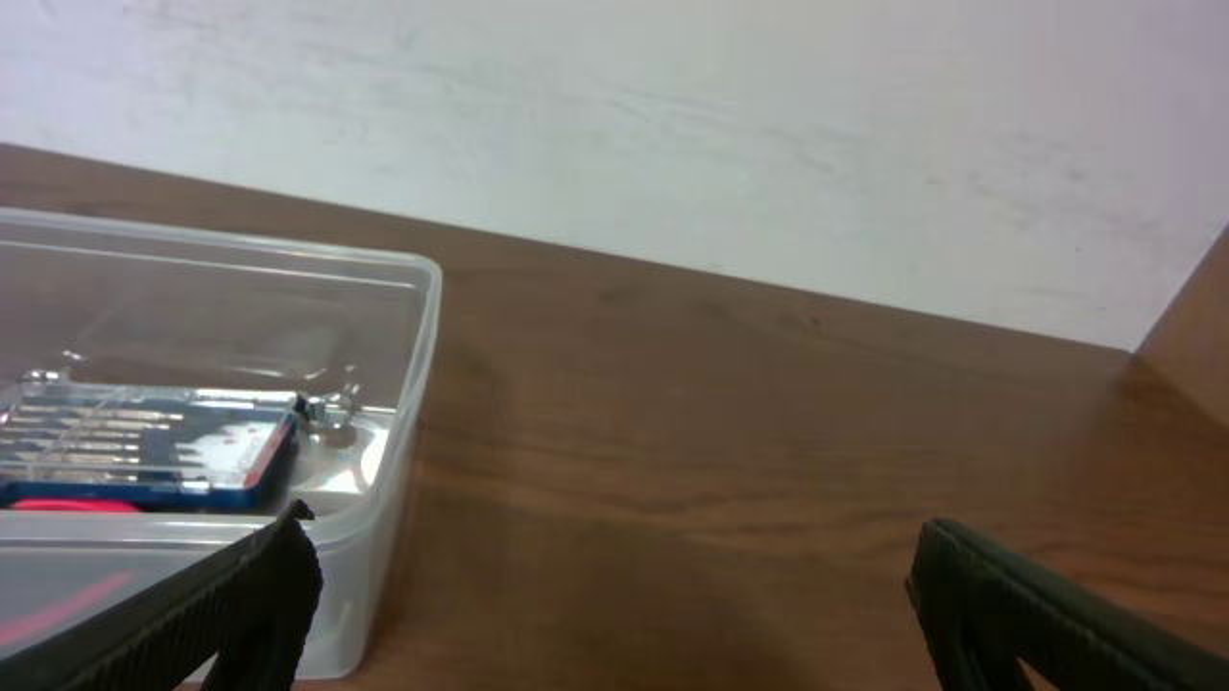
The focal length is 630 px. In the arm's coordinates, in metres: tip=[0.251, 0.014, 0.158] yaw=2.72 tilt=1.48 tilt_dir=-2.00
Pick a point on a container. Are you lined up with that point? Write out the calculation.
Container: at (143, 306)
Spot straight below the gripper: below the image
Offset right in the image ≈ -0.237 m
Offset up in the image ≈ 0.225 m
Image right, in the arm's axes = (cos(yaw), sin(yaw)) = (cos(2.72), sin(2.72)) = (-0.912, 0.409)
Image up, in the arm's axes = (-sin(yaw), cos(yaw)) = (-0.409, -0.912)
Move = offset right · image right + offset up · image up = -0.237 · (-0.912, 0.409) + 0.225 · (-0.409, -0.912) = (0.124, -0.302) m
Target = tip + move = (0.251, 0.014) + (0.124, -0.302) = (0.375, -0.288) m
Distance to move = √(0.124² + (-0.302)²) = 0.326 m
Lined up (within 0.02 m)? 0.326 ≥ 0.02, so no
